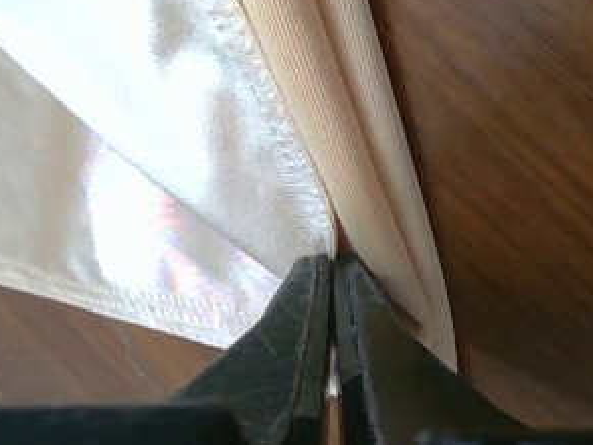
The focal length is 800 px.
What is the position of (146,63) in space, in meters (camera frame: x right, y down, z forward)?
(-0.028, -0.030, 0.150)

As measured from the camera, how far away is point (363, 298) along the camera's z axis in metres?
0.120

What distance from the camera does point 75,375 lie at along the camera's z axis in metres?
0.281

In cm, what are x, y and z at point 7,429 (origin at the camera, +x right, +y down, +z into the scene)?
(-1.2, 0.9, 3.5)

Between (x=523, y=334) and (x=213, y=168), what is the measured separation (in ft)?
0.210

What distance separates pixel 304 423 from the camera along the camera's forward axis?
7.7cm

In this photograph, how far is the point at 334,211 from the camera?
0.135 m

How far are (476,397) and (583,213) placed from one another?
0.047 m

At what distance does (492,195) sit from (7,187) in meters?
0.148

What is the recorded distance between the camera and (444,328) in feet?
0.462

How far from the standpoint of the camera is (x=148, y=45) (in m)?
0.146

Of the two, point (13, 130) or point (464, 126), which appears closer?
point (464, 126)

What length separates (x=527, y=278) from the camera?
4.97 inches

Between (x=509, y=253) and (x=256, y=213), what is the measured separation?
0.050 m

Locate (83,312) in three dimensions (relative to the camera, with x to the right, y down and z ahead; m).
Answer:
(-0.064, 0.027, 0.245)

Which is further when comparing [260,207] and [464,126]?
[260,207]

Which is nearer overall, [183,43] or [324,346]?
[324,346]

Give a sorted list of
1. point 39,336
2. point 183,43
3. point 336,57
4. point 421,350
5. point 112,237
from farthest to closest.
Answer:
point 39,336, point 112,237, point 183,43, point 336,57, point 421,350

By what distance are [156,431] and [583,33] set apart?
3.26 inches

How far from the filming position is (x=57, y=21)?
162 millimetres

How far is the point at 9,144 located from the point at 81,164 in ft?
0.100

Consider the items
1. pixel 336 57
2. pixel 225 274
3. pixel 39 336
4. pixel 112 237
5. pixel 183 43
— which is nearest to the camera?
pixel 336 57

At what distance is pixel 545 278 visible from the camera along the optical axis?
0.407 ft
